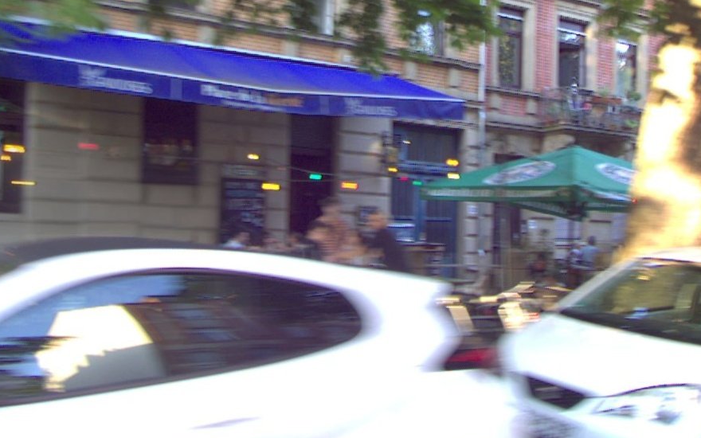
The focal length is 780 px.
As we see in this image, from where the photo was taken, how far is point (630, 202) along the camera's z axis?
7.15 metres

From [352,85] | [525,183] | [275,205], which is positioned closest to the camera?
[525,183]

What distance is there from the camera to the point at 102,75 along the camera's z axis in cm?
1159

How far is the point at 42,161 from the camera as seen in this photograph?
44.7ft

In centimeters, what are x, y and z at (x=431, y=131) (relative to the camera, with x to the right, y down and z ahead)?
(202, -212, 2007)

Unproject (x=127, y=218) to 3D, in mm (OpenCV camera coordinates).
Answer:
(-4123, -3, 14310)

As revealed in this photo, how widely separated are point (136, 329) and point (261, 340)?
1.62ft

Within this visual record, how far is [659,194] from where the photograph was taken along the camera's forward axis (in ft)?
23.0

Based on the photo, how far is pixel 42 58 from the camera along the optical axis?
36.5ft

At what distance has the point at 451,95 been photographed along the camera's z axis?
1515 cm

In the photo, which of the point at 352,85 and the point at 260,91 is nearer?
the point at 260,91

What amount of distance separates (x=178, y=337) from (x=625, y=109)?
21206mm

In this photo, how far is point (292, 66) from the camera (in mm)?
15339

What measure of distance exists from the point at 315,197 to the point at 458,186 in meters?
4.27

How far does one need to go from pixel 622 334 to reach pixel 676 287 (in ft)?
5.97

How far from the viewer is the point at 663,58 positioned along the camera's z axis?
7.16 metres

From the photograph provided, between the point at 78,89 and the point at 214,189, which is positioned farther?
the point at 214,189

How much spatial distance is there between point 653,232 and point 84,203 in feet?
33.3

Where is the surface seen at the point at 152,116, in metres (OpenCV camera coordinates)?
(-4.48, -2.22, 17.62)

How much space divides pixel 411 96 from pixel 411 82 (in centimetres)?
150

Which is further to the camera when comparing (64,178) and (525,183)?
(64,178)

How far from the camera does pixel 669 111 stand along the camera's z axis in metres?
7.03

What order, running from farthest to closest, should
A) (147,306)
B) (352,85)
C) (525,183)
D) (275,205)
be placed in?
1. (275,205)
2. (352,85)
3. (525,183)
4. (147,306)
